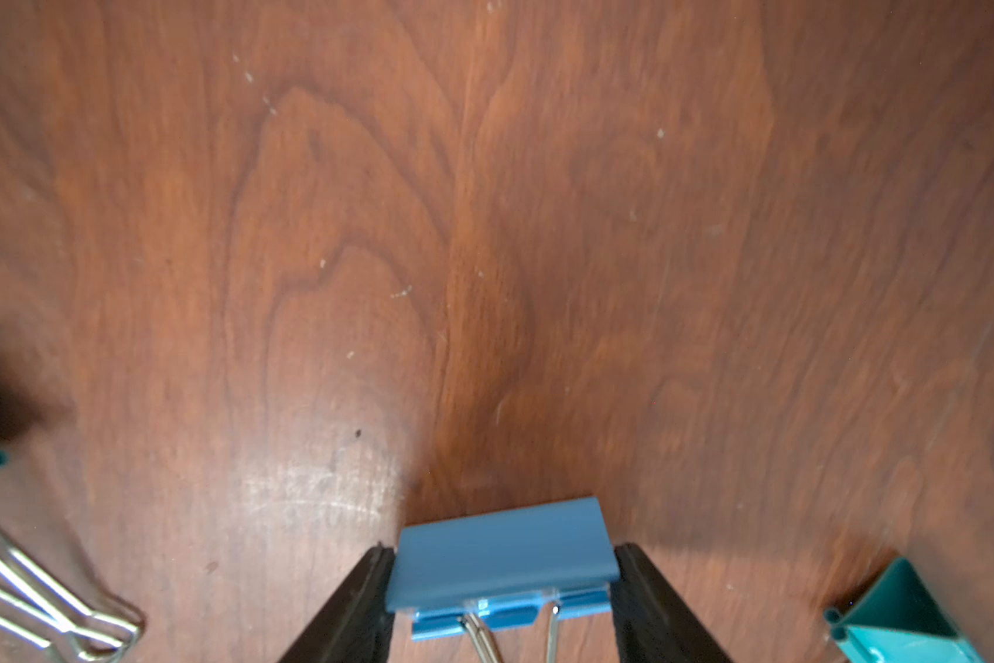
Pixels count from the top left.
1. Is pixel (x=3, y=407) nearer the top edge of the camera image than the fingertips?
Yes
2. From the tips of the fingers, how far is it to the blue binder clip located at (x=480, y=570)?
1.3 centimeters
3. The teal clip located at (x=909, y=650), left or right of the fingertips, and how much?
Right 9.7 centimeters
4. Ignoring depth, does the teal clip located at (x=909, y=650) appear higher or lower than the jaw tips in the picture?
Lower
